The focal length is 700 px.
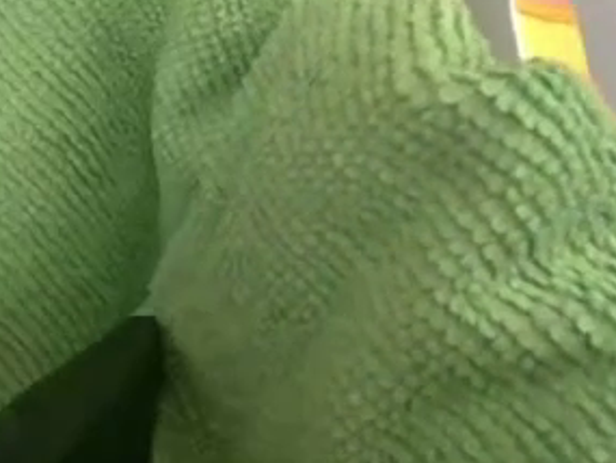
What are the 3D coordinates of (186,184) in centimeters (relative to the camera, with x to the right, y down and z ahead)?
(-1.7, -0.6, 9.6)

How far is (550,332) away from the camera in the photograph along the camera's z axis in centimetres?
6.5

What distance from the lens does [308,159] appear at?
7.9 cm

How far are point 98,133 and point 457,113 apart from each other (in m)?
0.059

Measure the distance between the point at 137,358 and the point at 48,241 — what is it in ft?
0.096

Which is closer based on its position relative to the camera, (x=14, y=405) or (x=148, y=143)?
(x=14, y=405)

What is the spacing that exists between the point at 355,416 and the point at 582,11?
125mm

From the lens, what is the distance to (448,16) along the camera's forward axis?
78 millimetres

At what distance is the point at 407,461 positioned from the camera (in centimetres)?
7.0

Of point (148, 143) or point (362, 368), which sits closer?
point (362, 368)

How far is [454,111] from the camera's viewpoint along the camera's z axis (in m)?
0.070

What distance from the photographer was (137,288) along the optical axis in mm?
110

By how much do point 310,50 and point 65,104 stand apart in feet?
0.144

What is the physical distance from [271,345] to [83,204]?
41mm

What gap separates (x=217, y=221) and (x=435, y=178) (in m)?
0.030

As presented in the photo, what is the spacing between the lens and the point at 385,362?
0.071 meters

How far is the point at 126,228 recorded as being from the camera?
0.355ft

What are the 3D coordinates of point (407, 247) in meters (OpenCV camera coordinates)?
(0.010, 0.002, 0.072)

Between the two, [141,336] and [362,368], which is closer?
[362,368]

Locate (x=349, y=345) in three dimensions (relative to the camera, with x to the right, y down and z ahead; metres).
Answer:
(0.004, 0.012, 0.075)

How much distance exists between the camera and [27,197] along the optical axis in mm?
103
